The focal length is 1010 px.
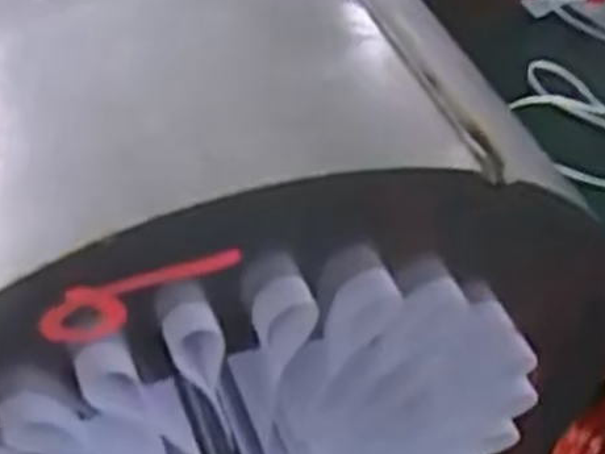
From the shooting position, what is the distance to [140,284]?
0.14m

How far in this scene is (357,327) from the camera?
16.5 cm

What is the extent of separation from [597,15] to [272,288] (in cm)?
45.1

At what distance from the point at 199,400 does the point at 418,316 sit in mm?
38

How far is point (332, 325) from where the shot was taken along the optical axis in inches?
6.45

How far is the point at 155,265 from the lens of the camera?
0.14 m

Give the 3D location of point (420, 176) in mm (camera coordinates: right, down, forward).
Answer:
(16, -7, 147)

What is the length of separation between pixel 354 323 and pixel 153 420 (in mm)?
36

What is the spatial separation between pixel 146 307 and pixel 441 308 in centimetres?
5.0

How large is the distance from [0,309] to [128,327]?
0.067 feet

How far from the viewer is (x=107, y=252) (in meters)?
0.13

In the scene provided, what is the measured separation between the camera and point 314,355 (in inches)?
6.61

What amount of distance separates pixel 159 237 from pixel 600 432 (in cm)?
27.6

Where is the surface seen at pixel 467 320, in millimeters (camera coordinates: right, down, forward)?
(26, 15, 172)

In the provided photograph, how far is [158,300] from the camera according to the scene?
0.15 meters

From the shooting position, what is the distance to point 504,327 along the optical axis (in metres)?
0.18

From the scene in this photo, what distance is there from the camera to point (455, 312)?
0.17m

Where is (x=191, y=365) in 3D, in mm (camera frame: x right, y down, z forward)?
(-17, 21, 154)
